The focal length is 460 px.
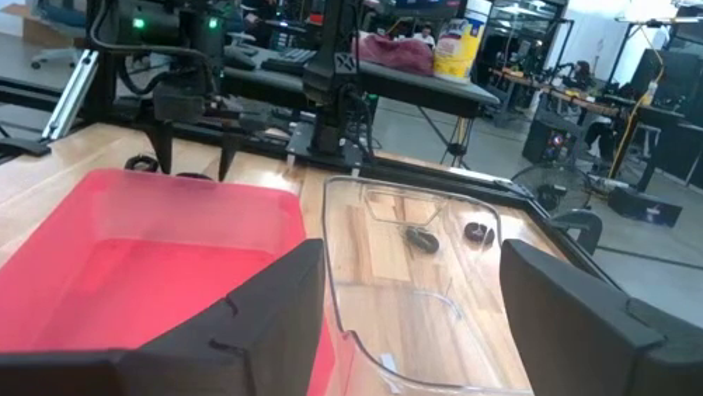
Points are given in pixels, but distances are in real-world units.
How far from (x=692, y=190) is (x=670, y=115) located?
3.438ft

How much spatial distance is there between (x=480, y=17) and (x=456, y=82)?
0.174 m

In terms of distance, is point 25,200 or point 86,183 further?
point 25,200

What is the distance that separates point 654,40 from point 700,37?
1.339 feet

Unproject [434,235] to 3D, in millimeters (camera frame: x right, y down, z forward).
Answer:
(112, 50, 612)

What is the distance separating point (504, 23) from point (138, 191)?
515.9 centimetres

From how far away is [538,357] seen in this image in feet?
0.285

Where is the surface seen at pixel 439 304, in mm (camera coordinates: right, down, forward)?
(90, 107, 462)

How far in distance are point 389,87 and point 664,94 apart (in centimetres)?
463.2

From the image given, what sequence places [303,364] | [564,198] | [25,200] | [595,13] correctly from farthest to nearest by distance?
[595,13] > [564,198] > [25,200] > [303,364]

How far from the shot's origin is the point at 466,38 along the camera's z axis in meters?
1.116

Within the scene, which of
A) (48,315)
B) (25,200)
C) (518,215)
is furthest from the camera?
(518,215)

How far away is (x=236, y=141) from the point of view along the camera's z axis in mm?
574

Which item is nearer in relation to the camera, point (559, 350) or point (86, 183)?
point (559, 350)

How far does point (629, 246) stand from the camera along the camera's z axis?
10.812 ft

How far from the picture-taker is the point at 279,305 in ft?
0.237

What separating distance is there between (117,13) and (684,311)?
10.163 feet

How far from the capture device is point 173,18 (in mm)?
489

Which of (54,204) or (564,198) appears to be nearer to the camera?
(54,204)

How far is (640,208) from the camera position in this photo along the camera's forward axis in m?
3.832

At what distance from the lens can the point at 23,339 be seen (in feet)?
0.980

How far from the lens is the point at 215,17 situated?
51.6cm

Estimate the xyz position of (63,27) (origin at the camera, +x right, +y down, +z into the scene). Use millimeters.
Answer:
(-2460, -1464, 3952)
